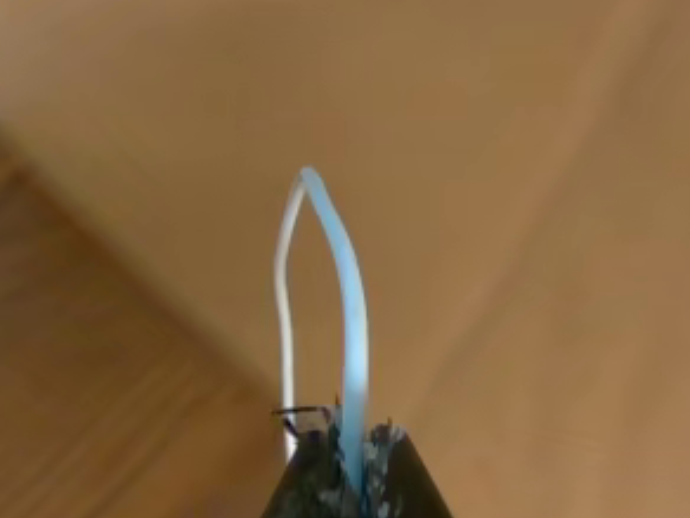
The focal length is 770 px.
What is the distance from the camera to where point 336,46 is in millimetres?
257

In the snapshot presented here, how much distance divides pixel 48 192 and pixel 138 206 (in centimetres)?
12.5

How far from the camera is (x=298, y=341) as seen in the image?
1.475 feet

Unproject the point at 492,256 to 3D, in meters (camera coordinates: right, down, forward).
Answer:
(0.052, -0.001, 0.273)

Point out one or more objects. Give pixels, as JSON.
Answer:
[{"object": "white cable", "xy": [343, 273]}]

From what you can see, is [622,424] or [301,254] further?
[301,254]

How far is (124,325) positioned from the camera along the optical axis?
1.717 ft

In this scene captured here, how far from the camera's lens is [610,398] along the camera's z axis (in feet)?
0.912

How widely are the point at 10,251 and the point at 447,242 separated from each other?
374 mm

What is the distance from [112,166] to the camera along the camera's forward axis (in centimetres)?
47.3

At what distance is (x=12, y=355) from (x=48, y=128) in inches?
5.98

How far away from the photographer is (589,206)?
22.7 cm

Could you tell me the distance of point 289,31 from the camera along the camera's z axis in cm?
27.0

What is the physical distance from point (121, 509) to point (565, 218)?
340 mm

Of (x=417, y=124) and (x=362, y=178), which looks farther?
(x=362, y=178)

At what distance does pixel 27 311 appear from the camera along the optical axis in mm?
516

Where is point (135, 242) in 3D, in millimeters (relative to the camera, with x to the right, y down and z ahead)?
(-145, -12, 529)

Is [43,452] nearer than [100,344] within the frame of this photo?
Yes
